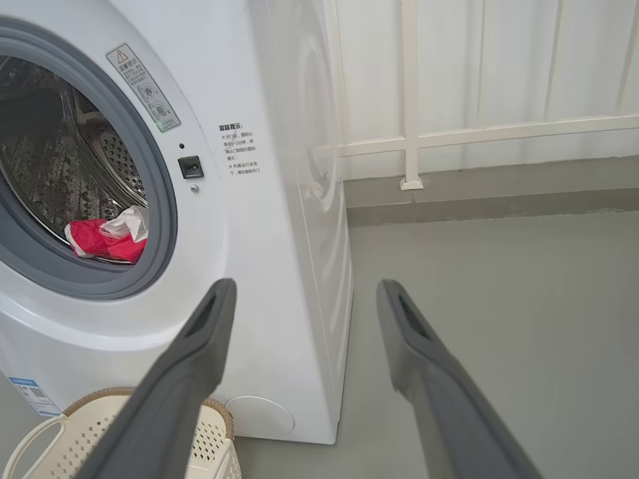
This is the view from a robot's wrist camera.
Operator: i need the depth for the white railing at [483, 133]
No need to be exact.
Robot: The camera is 118 centimeters from the white railing at [483, 133].
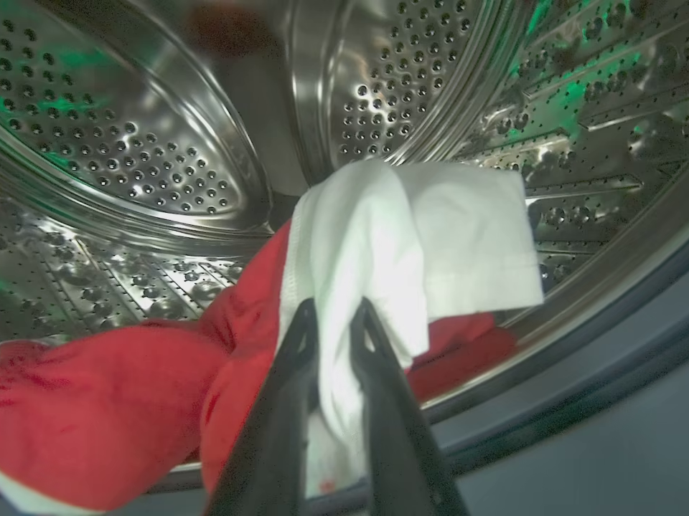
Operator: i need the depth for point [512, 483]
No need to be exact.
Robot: The camera is 15 centimeters from point [512, 483].
